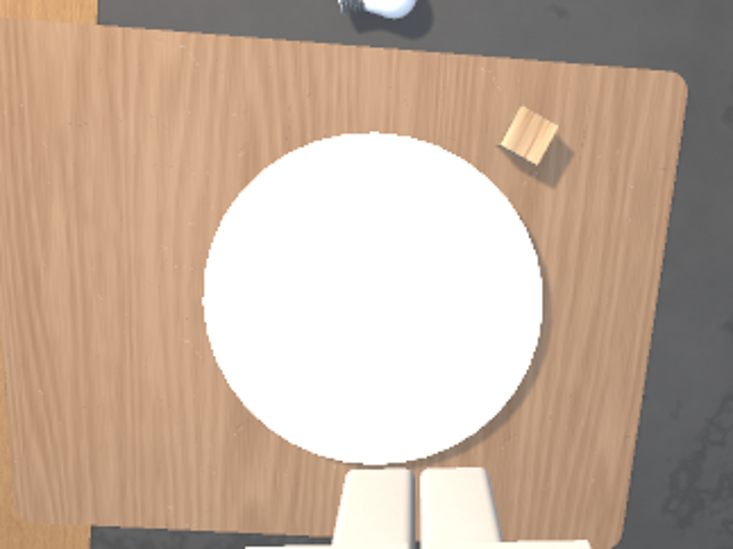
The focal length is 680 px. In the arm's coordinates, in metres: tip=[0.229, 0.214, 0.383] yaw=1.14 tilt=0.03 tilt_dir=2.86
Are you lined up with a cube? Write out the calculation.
Cube: pixel (527, 134)
Going straight down, the gripper lands at: (417, 269)
Offset right in the picture ~ 0.064 m
Offset up in the picture ~ 0.081 m
Picture right, in the arm's axes = (cos(yaw), sin(yaw)) = (cos(1.14), sin(1.14)) = (0.418, 0.909)
Picture up, in the arm's axes = (-sin(yaw), cos(yaw)) = (-0.909, 0.418)
Move = offset right * picture right + offset up * picture up = 0.064 * (0.418, 0.909) + 0.081 * (-0.909, 0.418) = (-0.047, 0.092) m
Target = tip + move = (0.229, 0.214) + (-0.047, 0.092) = (0.182, 0.306) m
Length of the move = sqrt((-0.047)**2 + 0.092**2) = 0.103 m
Lined up (within 0.02 m)? 0.103 >= 0.02, so no
